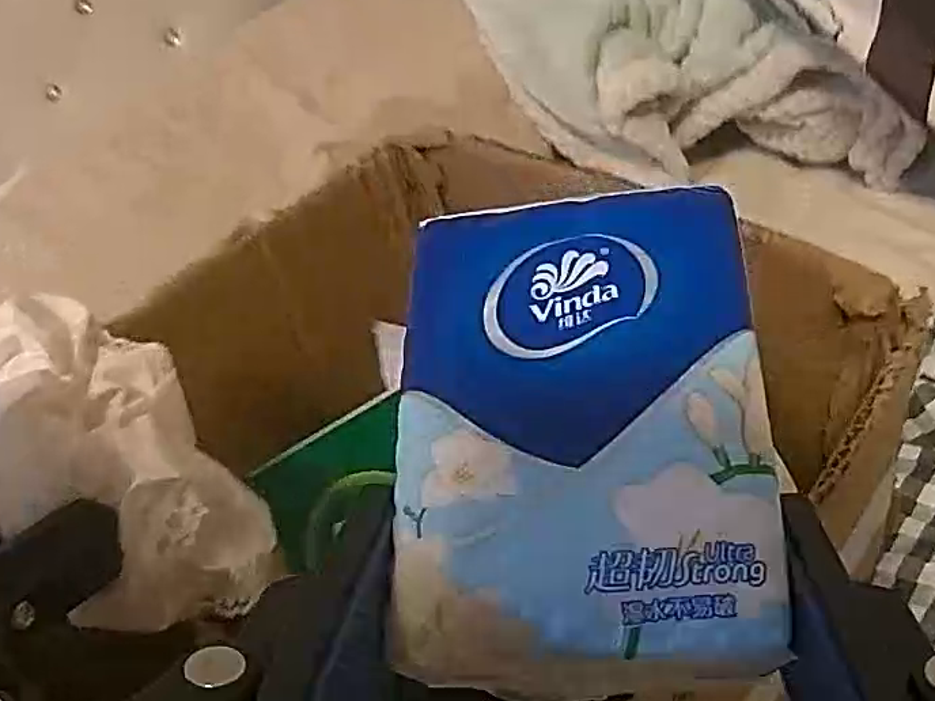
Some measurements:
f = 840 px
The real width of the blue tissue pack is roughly fifty millimetres.
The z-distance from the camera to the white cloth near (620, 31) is five hundred twenty-eight millimetres.
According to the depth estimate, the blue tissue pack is one hundred five millimetres from the camera.
